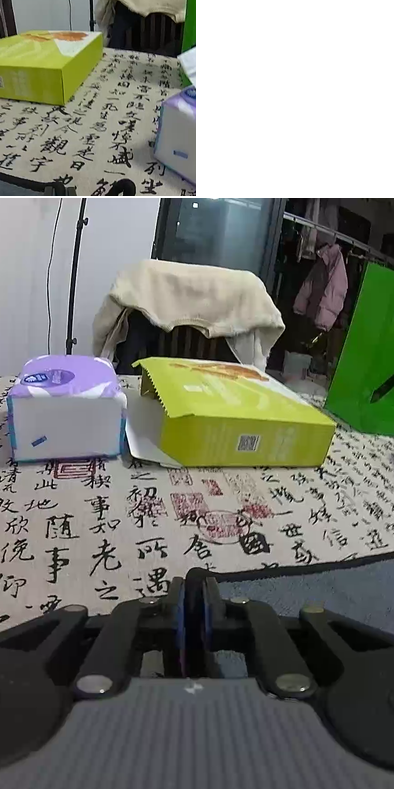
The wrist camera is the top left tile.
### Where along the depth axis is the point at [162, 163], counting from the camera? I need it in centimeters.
The depth is 22.4 cm.

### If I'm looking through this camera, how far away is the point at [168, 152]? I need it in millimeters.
It's about 214 mm away.

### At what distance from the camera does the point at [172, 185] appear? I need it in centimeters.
Depth: 20.2 cm.

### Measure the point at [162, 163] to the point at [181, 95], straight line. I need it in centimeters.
About 6.6 cm apart.

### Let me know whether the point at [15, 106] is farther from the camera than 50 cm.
No

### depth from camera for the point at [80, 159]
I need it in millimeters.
231 mm.

